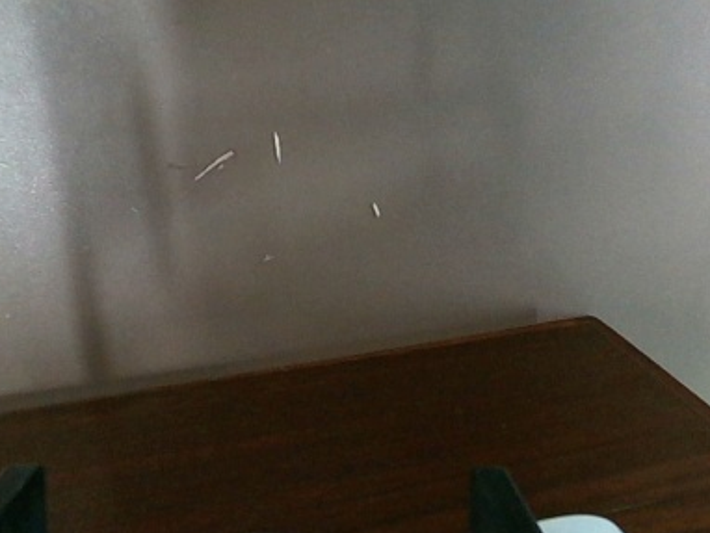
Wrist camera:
The depth offset of point (350, 364) relative to point (118, 450) is 5cm.
Along the camera's viewing axis, point (575, 95) is 29cm out.
Straight-line distance, point (56, 30) to point (289, 426): 16cm.
Relative to the camera, point (567, 221) sits at a depth of 31cm.
Comparing how far point (56, 30) and point (289, 426) are from the camera, the farther is point (289, 426).
The depth at point (316, 390) is 28cm.
Point (575, 95) and point (118, 450) sit about 22cm from each other.
